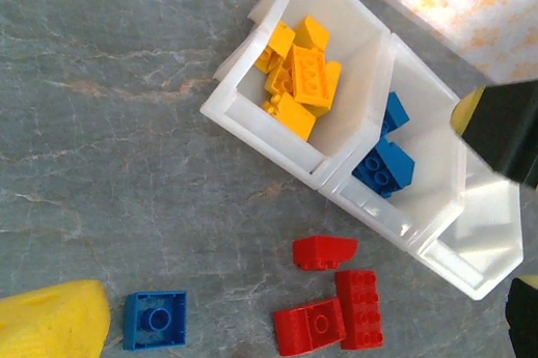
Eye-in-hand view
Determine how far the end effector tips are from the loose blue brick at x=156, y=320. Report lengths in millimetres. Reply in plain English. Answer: I estimate 190 millimetres.
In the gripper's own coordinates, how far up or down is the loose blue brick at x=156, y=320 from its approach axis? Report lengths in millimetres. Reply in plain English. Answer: It's 130 millimetres down.
